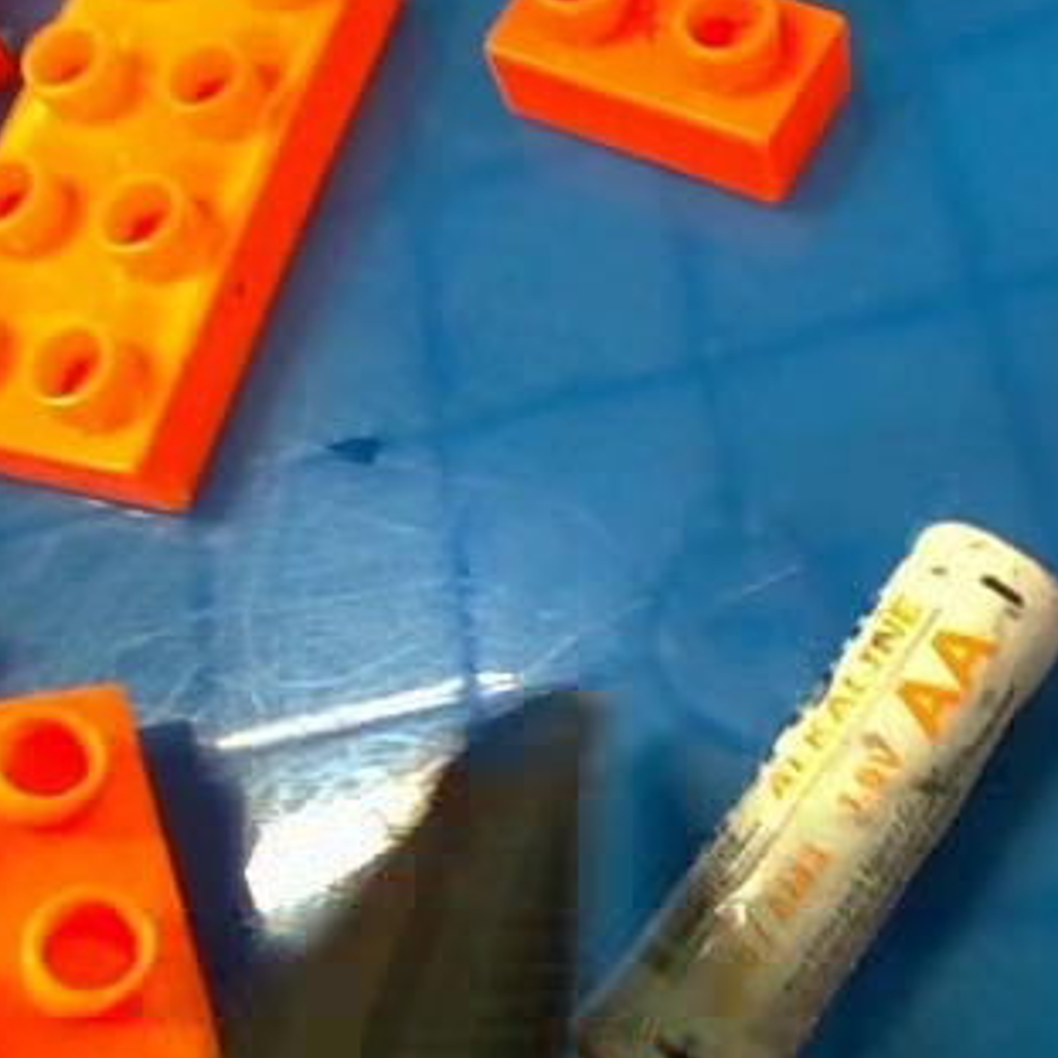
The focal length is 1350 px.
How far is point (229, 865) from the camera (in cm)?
11.9
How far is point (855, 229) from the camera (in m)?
0.132
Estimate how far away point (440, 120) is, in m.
0.144
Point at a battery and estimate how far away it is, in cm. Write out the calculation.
Location: (699, 1025)
Opposite edges: (758, 782), (902, 885)
Size in the image = sqrt((902 - 758)^2 + (885 - 782)^2) = 177 px
True size ≈ 1.3 cm
Distance = focal length * true size / size in the image = 1350 * 1.3 / 177 = 9.9 cm
